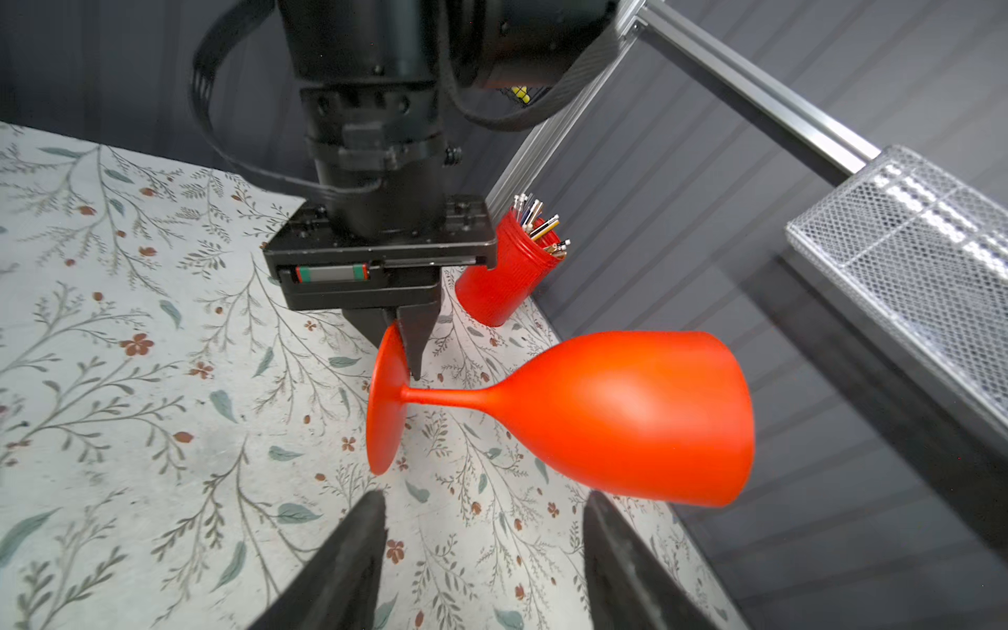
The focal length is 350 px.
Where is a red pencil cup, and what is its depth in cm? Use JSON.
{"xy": [491, 292], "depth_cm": 53.2}
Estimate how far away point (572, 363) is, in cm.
17.2
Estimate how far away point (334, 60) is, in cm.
11.8
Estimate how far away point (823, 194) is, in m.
0.46
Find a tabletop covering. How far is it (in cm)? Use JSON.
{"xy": [184, 399], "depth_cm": 27.2}
